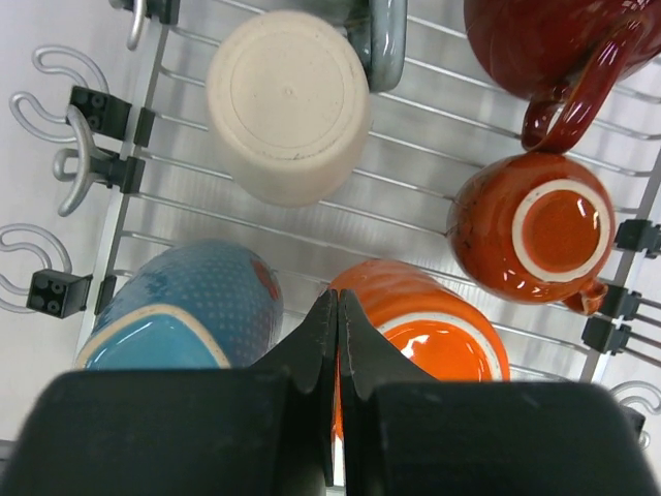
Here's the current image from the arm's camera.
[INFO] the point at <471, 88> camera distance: 28.2 cm.
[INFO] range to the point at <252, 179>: 15.2 cm.
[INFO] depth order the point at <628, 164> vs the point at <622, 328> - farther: The point at <628, 164>.
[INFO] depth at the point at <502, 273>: 20.0 cm.
